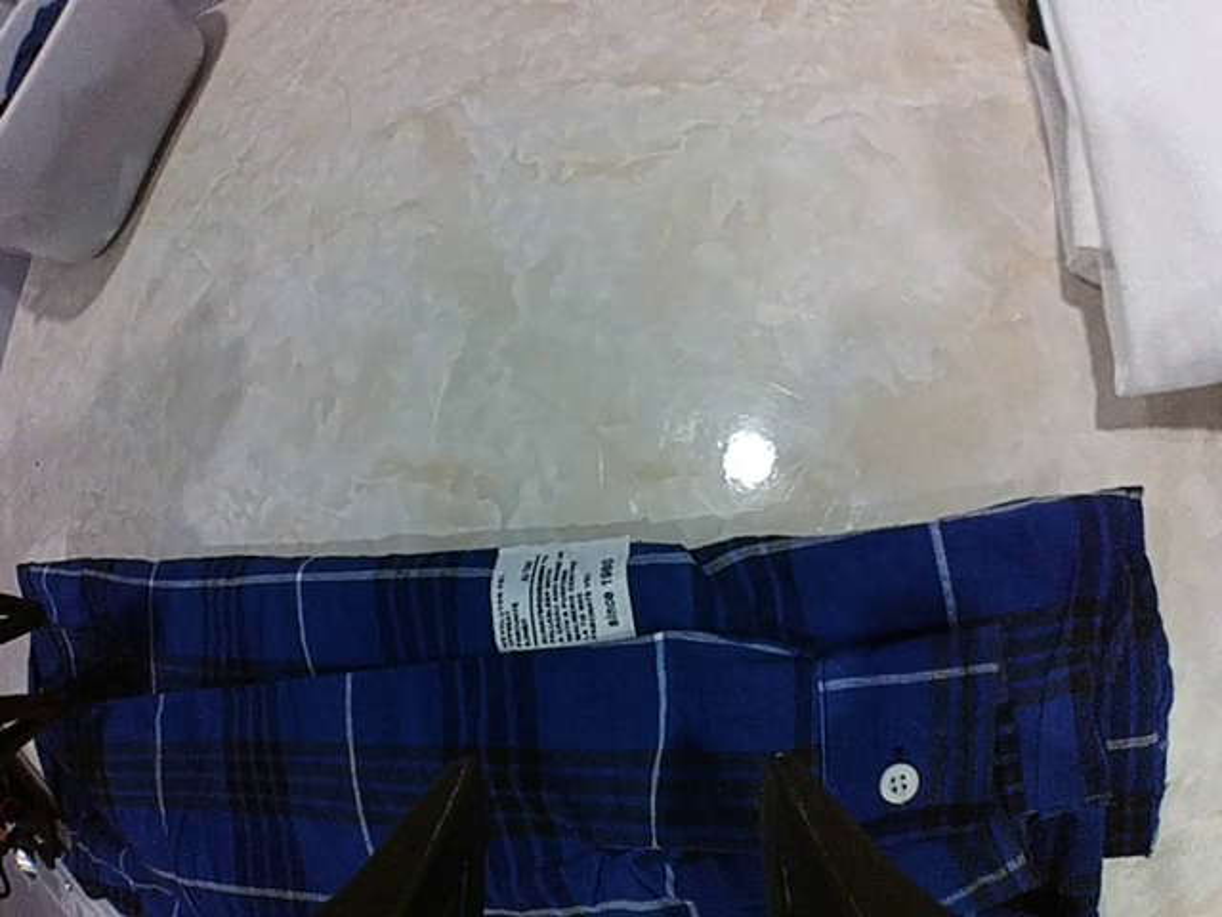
**Question:** if the fingers only open to 50 mm, is the white label too wide for them?
(A) No
(B) Yes
**Answer:** (A) No

**Question:** To reach the plaid shirt at <273, 705>, which is stationary, would the white button move closer to the camera or farther from the camera?
(A) closer
(B) farther
**Answer:** (B) farther

**Question:** Within the camera frame, is the white button situated up or down from the white label?
(A) up
(B) down
**Answer:** (B) down

